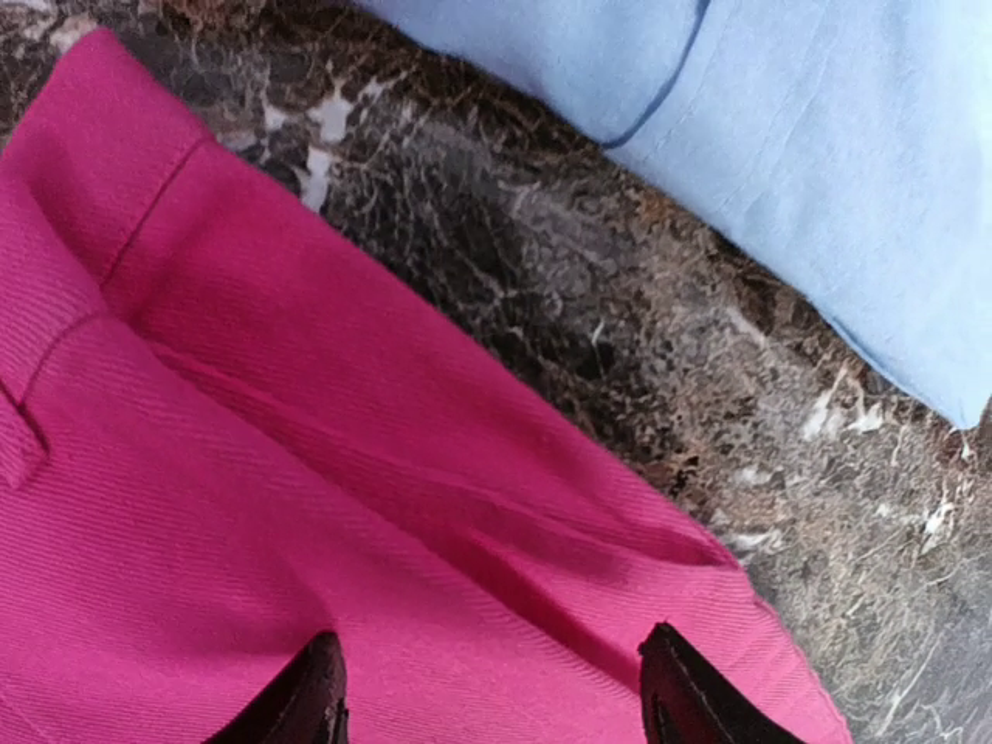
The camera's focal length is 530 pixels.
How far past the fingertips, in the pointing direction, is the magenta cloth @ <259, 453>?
0.5 in.
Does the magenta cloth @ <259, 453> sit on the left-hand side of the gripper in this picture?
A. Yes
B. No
A
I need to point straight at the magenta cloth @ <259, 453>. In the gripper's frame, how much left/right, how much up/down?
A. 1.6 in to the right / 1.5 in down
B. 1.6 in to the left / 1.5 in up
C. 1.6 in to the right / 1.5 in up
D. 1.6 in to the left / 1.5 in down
B
